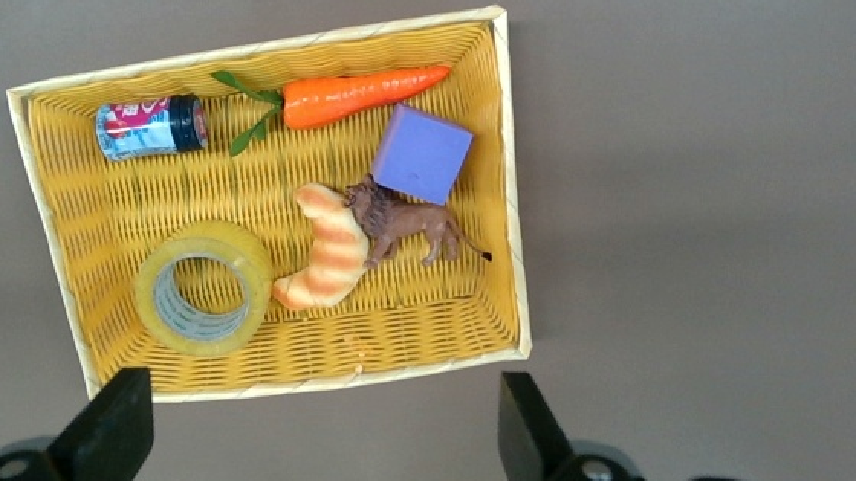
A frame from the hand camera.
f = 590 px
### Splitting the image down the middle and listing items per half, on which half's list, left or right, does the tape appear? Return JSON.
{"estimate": "left"}

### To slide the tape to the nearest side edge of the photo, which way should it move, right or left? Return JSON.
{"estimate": "left"}

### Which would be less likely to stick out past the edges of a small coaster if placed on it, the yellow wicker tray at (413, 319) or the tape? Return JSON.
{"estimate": "the tape"}

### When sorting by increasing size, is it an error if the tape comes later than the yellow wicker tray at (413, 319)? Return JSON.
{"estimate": "yes"}

